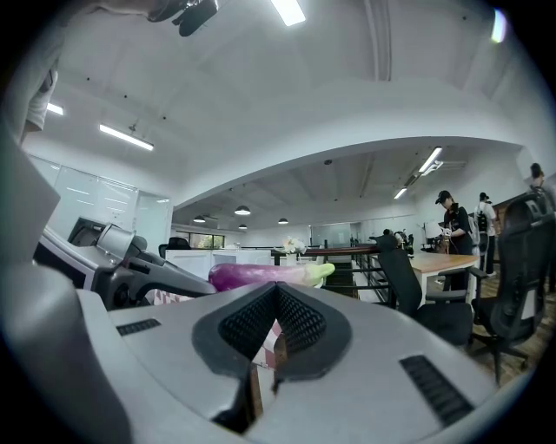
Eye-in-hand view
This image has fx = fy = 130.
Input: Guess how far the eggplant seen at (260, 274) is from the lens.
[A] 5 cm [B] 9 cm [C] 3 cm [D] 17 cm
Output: D
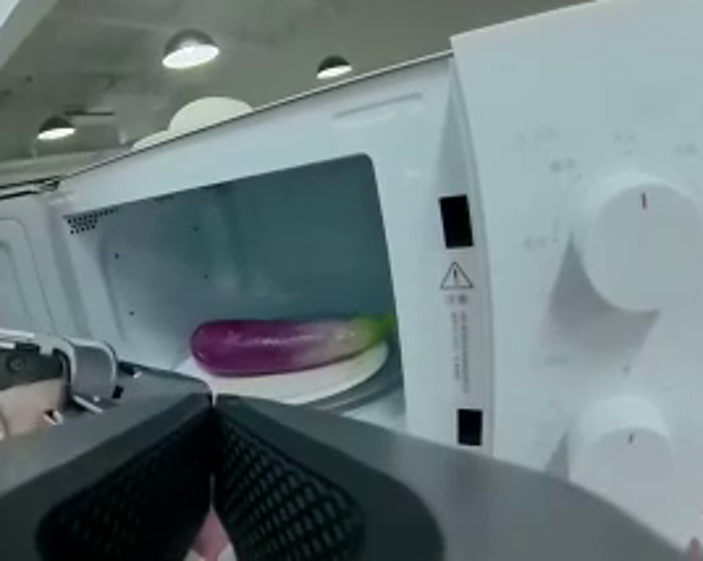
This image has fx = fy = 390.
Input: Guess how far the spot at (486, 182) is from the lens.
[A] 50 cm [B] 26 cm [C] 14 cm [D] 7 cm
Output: C
